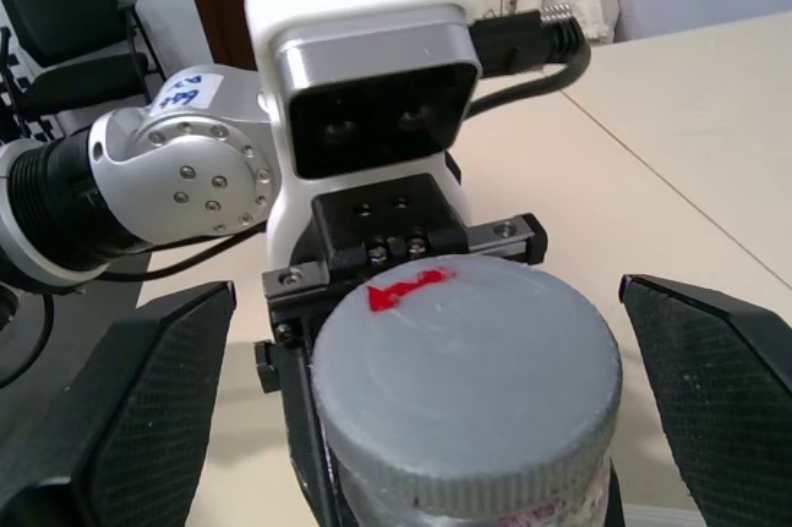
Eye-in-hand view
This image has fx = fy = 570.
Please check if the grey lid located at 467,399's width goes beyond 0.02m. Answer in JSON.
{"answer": true}
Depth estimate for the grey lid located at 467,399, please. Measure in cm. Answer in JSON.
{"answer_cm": 7.5}
